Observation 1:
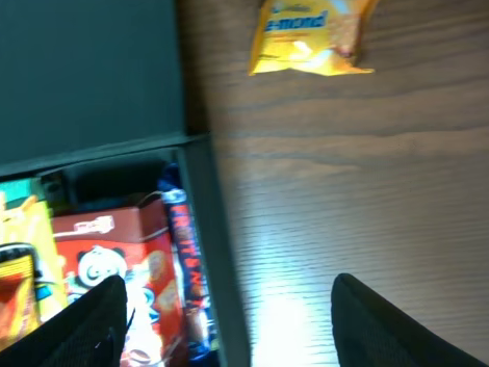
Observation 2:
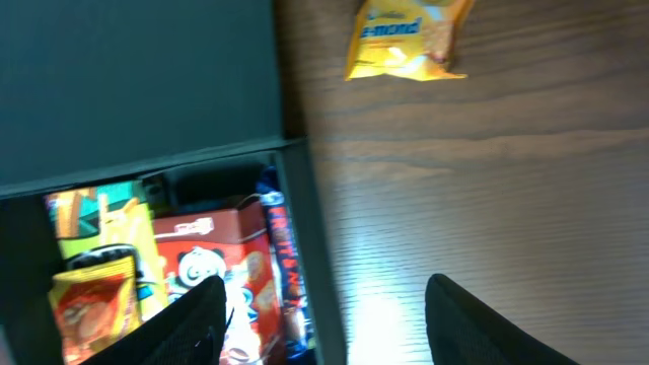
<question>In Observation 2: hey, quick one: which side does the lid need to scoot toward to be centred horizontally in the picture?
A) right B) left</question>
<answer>A</answer>
